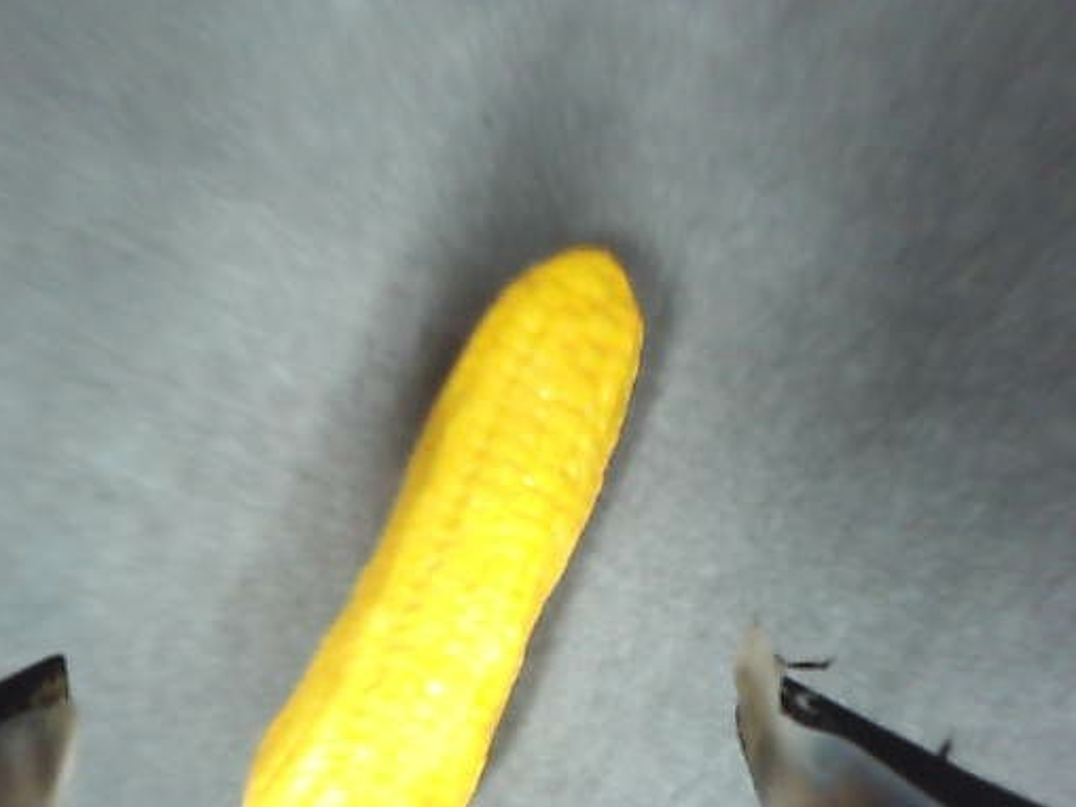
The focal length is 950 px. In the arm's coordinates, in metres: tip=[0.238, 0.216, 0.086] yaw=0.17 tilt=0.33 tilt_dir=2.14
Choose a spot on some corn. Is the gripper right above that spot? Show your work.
Corn: pixel (452, 577)
Going straight down, the gripper lands at: (436, 636)
Error right in the picture ≈ 0.002 m
Error up in the picture ≈ 0.010 m
Picture right, in the arm's axes = (cos(yaw), sin(yaw)) = (cos(0.17), sin(0.17)) = (0.986, 0.169)
Picture up, in the arm's axes = (-sin(yaw), cos(yaw)) = (-0.169, 0.986)
Move = error right × picture right + error up × picture up = 0.002 × (0.986, 0.169) + 0.010 × (-0.169, 0.986) = (0.000, 0.010) m
New position = tip + move = (0.238, 0.216) + (0.000, 0.010) = (0.238, 0.226) m
Length of the move = √(0.000² + 0.010²) = 0.010 m
Lined up (within 0.02 m)? 0.010 < 0.02, so yes
